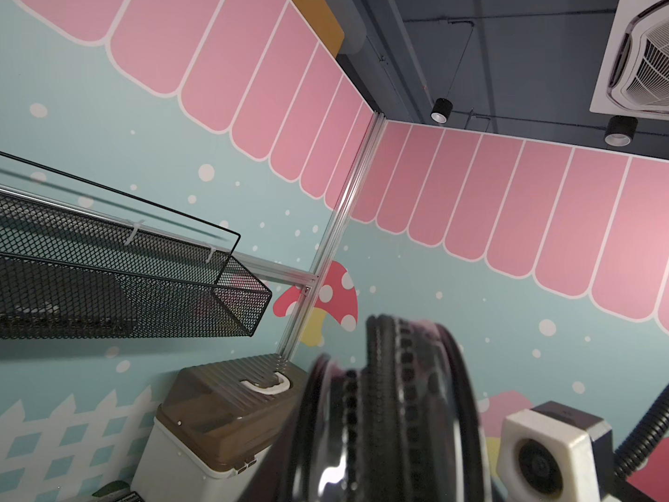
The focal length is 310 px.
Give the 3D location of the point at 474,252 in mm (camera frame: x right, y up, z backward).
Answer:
(338, -2, -718)

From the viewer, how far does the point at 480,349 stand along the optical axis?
0.670 m

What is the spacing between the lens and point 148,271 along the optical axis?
572 millimetres

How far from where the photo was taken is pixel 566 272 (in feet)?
1.997

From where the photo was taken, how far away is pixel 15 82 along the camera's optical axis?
0.413 metres

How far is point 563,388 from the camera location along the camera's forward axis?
1.892 ft

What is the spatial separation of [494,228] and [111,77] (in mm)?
757

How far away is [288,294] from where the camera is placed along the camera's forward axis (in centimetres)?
89.7

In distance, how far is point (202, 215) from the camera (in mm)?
641

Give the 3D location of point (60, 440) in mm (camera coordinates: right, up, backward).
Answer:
(-436, -283, -577)

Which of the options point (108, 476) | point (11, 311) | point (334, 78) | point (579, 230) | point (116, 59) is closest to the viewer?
point (11, 311)

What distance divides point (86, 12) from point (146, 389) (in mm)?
588

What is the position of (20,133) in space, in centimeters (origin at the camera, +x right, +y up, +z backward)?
(-38.7, 13.9, -43.0)

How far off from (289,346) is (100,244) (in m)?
0.541

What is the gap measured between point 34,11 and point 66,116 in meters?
0.112

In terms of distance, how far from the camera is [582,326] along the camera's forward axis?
1.895 feet

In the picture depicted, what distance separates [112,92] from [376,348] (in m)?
0.575

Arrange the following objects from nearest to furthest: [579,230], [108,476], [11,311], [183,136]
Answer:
[11,311], [183,136], [579,230], [108,476]

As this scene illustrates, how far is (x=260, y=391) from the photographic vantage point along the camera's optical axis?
67.3 cm

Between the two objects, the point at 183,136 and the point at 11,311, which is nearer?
the point at 11,311

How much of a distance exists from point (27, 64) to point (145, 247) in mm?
254

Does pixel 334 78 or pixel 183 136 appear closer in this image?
pixel 183 136

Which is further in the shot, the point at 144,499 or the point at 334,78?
the point at 334,78
